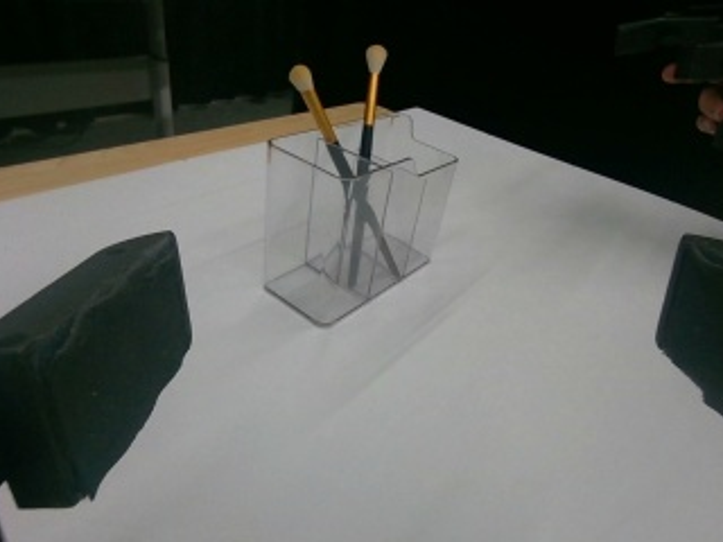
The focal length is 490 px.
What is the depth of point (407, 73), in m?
1.418
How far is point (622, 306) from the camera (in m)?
0.387
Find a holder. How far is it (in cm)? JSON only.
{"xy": [353, 208], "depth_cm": 26.6}
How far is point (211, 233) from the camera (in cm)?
37.4
